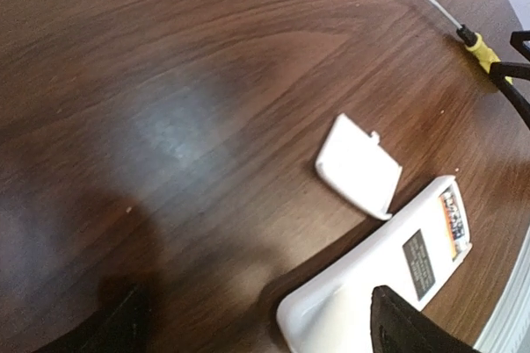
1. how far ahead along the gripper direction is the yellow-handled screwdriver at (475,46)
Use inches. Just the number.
6.3
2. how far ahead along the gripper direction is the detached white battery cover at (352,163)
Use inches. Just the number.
2.4
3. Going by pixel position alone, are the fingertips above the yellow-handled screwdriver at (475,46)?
no
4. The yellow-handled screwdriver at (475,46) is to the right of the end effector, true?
yes
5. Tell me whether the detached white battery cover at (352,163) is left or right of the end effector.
right
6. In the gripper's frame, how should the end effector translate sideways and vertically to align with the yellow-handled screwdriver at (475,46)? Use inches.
right 7.5; up 3.5
